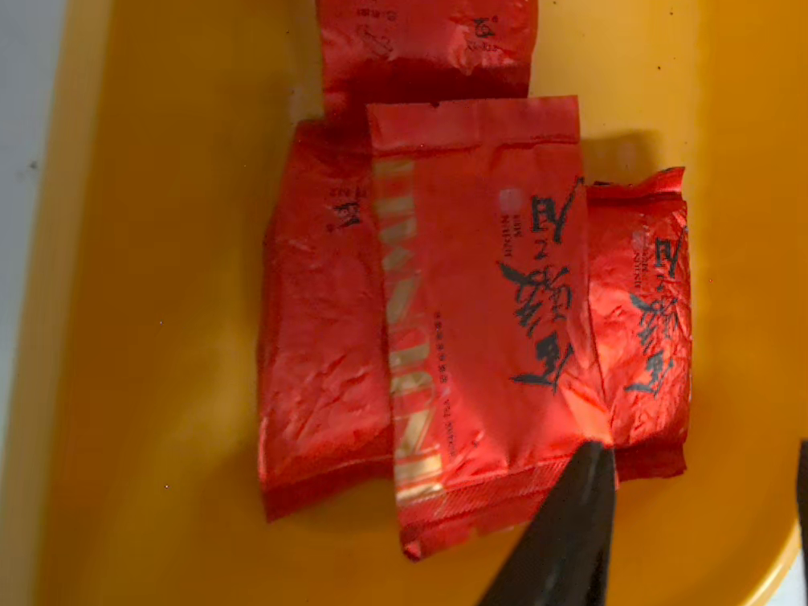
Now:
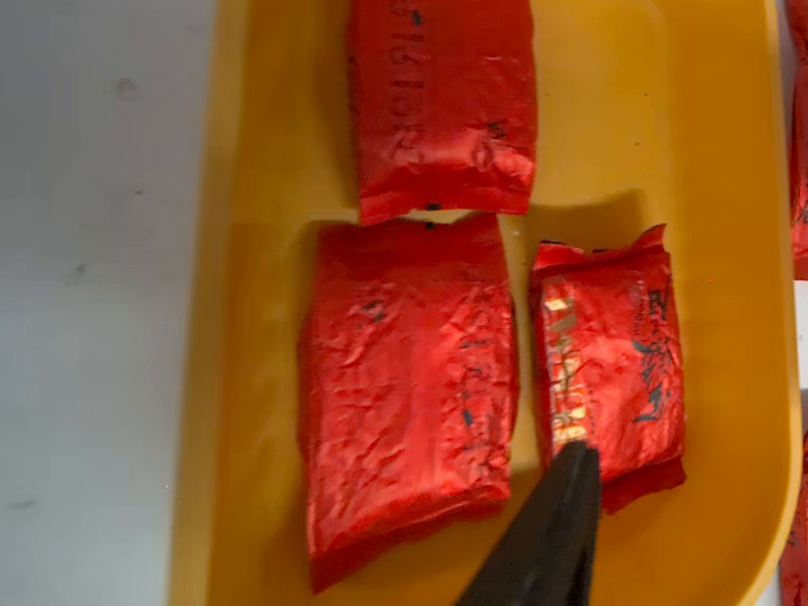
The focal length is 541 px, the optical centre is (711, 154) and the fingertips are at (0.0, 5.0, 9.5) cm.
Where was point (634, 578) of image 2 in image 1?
[622, 559]
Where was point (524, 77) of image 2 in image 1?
out of view
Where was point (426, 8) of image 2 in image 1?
out of view
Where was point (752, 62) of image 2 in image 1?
out of view
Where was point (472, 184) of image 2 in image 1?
[452, 86]
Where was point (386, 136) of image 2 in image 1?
[352, 20]
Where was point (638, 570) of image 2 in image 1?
[630, 553]
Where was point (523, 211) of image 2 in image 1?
[513, 124]
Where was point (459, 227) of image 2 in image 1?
[440, 135]
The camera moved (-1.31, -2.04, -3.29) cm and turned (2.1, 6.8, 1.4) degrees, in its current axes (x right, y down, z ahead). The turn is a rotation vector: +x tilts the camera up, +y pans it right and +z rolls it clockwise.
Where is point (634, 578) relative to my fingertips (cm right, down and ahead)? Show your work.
Match in image 1: (622, 559)
Lens distortion: small
Corrected for the turn = (622, 559) rotated by (-2.1, -6.8, -1.4) degrees = (562, 605)
Shift in x = 562 - 634 = -72 px
Pixels from centre = 562 - 711 = -149 px
Depth = (focal length * move right - pixels from centre * move ahead) / shift = (541 * (-1.31) - (-149) * (-3.29)) / (-72) = (-708.71 - 490.21) / (-72) = -1198.92 / (-72) = 16.7 cm
Right of the camera: about -2.4 cm
Down from the camera: about 12.3 cm
From the fingertips = (right, down, depth) - fingertips = (-2.4, 12.3, 16.7) - (0.0, 5.0, 9.5) = (-2.4, 7.3, 7.2) cm
Would the fingertips close on that exact spot? no
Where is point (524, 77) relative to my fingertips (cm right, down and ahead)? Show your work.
Match in image 1: out of view, so can't triangulate
Depth by eye: about 19.6 cm
Right of the camera: about -6.8 cm
Down from the camera: about -2.6 cm
From the fingertips = (right, down, depth) - fingertips = (-6.8, -2.6, 19.6) - (0.0, 5.0, 9.5) = (-6.8, -7.6, 10.1) cm
Would the fingertips close on that exact spot? no
